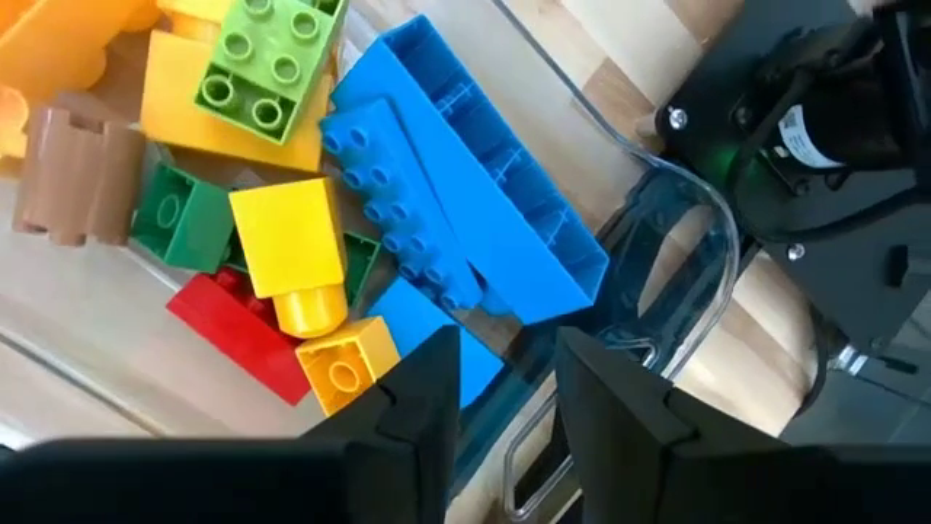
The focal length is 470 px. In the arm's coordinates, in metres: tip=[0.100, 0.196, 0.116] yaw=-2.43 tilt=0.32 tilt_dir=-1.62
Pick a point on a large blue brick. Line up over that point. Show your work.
Large blue brick: pixel (466, 239)
Going straight down, the gripper lands at: (441, 283)
Offset right in the picture: about 0.009 m
Offset up in the picture: about 0.018 m
Picture right, in the arm's axes = (cos(yaw), sin(yaw)) = (cos(-2.43), sin(-2.43)) = (-0.757, -0.653)
Picture up, in the arm's axes = (-sin(yaw), cos(yaw)) = (0.653, -0.757)
Move = offset right * picture right + offset up * picture up = 0.009 * (-0.757, -0.653) + 0.018 * (0.653, -0.757) = (0.005, -0.020) m
Target = tip + move = (0.100, 0.196) + (0.005, -0.020) = (0.105, 0.176) m
Distance to move = sqrt(0.005^2 + (-0.020)^2) = 0.021 m
Already lined up (within 0.02 m)? 0.021 >= 0.02, so no
